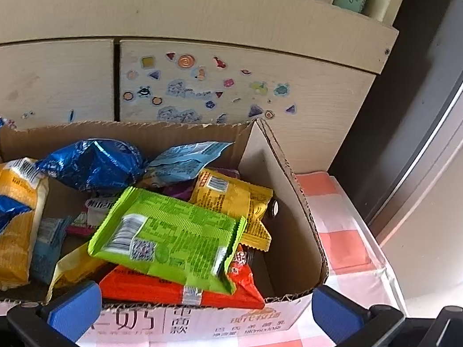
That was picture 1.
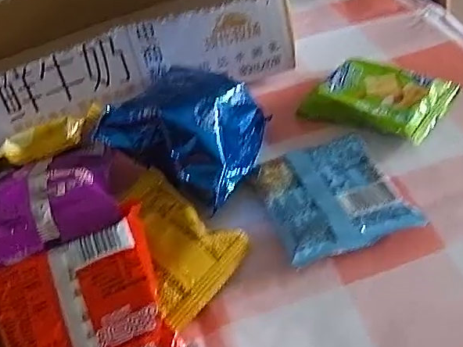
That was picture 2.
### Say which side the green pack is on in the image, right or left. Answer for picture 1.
Left.

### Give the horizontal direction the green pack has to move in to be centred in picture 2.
Left.

